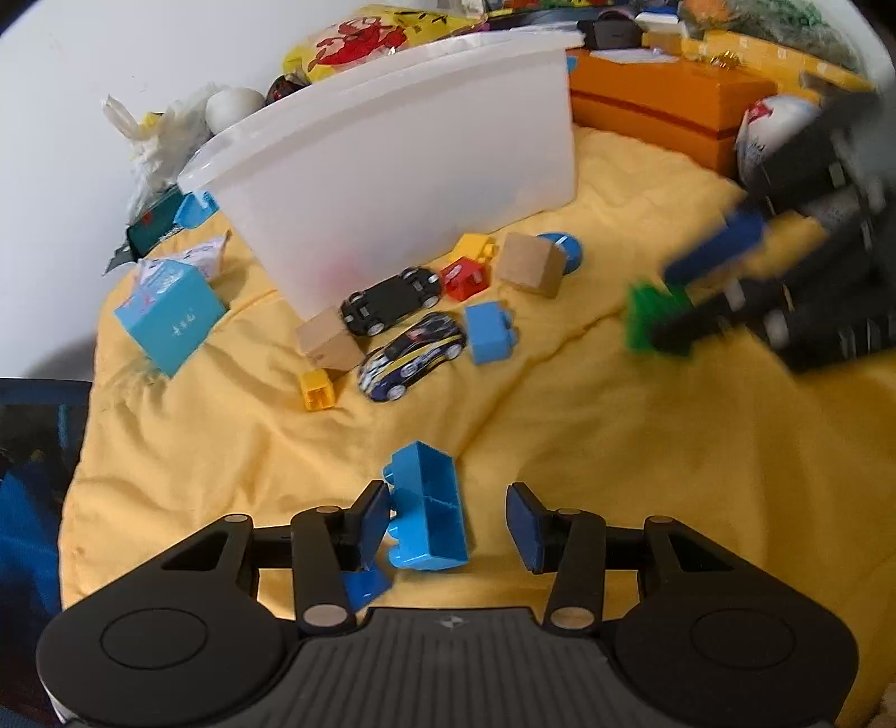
Input: Considering only the vertical axis of the image, is the orange box at (686, 107) down or up from the wooden cube at (530, 264)?
A. down B. up
Output: B.
Input: vertically in the picture, does the yellow cloth at (773, 463) go down or up to reach the orange box at (686, 107)?
A. up B. down
Output: A.
Input: relative to the yellow cloth at (773, 463), is the wooden cube at (530, 264) left or right in the picture?
A. right B. left
Output: B.
Input: Is a gripper opening of 2 cm wide enough to fit around the wooden cube at (530, 264)?
A. No B. Yes
Output: A.
Input: Compared to the orange box at (686, 107), is the wooden cube at (530, 264) more to the left or to the right in this photo?
A. left B. right
Output: A.
